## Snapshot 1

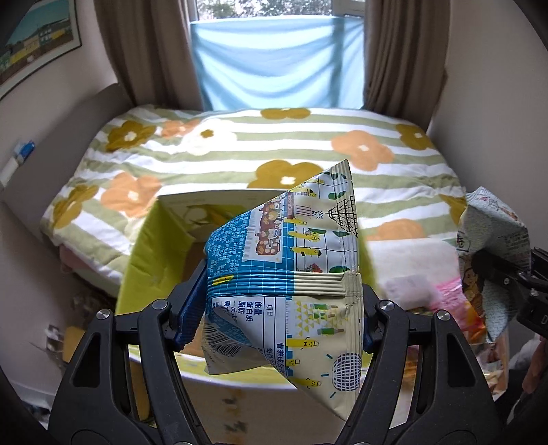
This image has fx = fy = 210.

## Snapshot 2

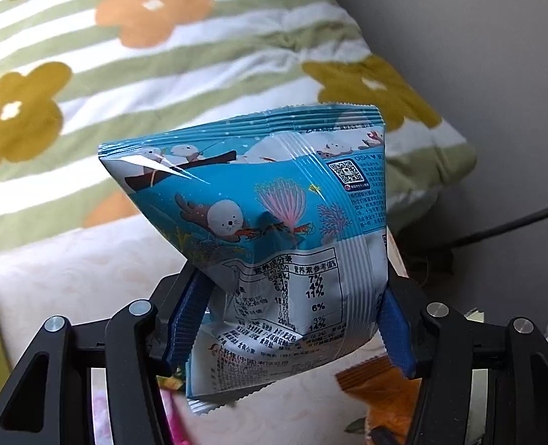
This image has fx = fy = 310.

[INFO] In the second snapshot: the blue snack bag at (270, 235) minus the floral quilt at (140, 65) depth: -43.5 cm
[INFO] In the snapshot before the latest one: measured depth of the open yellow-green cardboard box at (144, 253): 26.6 cm
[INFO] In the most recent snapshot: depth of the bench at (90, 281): 23.9 cm
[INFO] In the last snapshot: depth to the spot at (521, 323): 6.3 cm
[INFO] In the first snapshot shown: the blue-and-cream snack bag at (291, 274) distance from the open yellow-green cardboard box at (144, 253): 27.3 cm
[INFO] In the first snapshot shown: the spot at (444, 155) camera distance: 95.6 cm
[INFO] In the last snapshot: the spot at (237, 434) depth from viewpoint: 22.2 cm
